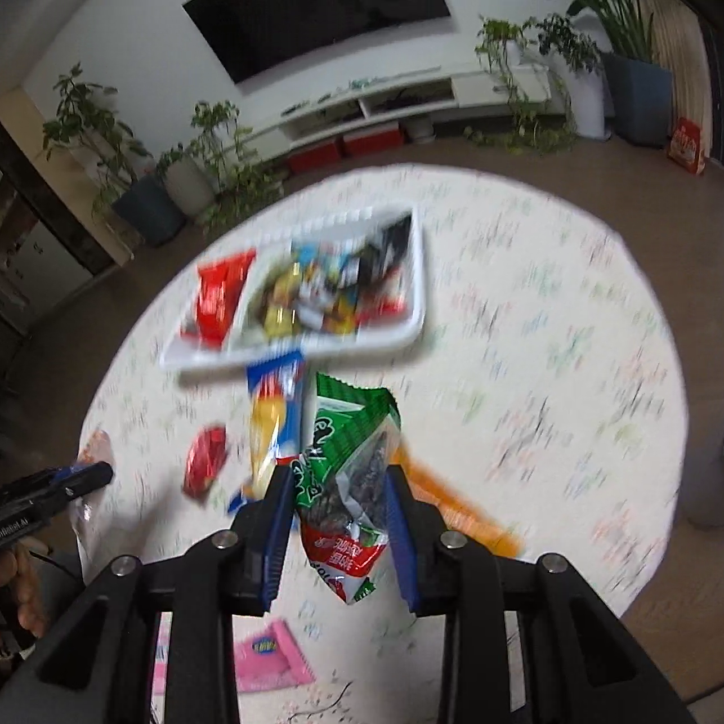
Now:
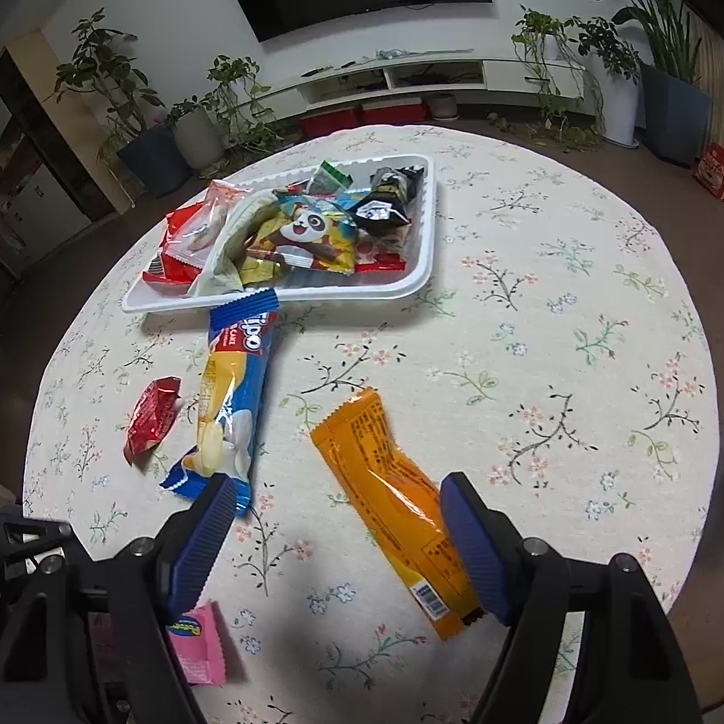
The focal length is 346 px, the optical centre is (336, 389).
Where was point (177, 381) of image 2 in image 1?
[223, 428]
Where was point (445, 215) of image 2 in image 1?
[432, 257]
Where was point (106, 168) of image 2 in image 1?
[101, 221]
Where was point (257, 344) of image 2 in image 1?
[292, 391]
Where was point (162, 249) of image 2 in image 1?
[194, 311]
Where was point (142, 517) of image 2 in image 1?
hidden
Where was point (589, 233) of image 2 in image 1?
[557, 253]
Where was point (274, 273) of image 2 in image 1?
[293, 327]
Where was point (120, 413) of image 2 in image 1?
[172, 459]
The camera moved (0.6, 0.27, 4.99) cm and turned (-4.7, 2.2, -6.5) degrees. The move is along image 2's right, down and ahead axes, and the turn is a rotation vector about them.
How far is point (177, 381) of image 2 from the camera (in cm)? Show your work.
In image 1: (223, 428)
Lens distortion: too large to triangulate
Depth by eye ≈ 23.4 cm
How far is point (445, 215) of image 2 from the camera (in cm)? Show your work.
In image 1: (432, 257)
Lens distortion: too large to triangulate
Depth by eye ≈ 24.8 cm
